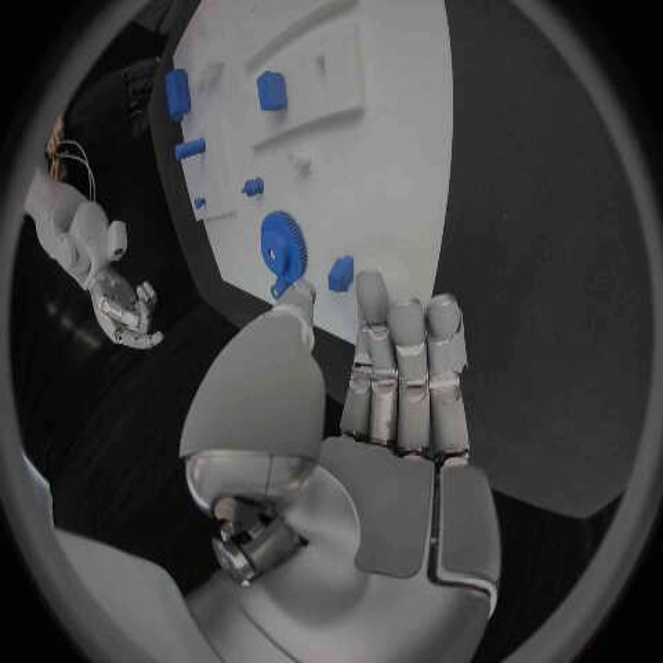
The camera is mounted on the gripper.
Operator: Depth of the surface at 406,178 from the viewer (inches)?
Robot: approx. 3.9 in
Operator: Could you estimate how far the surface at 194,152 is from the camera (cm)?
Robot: approx. 14.7 cm
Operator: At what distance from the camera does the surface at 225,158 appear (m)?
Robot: approx. 0.166 m
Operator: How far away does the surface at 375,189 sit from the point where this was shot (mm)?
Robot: approx. 113 mm
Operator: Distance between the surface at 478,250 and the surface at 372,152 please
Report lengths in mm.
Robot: approx. 87 mm
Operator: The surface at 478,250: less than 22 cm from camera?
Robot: yep
